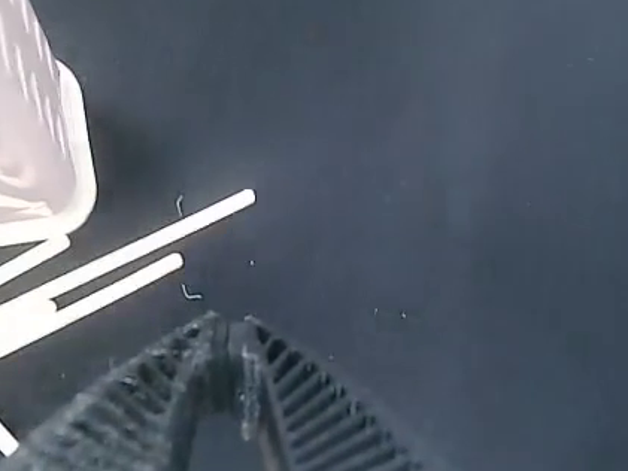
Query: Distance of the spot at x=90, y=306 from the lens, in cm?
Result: Roughly 25 cm.
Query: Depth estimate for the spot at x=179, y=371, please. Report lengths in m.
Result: Roughly 0.11 m.
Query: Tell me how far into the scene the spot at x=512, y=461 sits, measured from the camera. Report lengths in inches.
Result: Roughly 11 in.
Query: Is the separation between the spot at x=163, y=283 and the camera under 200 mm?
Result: No.
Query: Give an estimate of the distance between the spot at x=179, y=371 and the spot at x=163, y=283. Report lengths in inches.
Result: Roughly 6 in.
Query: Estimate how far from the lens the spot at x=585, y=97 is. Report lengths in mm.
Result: Roughly 295 mm.
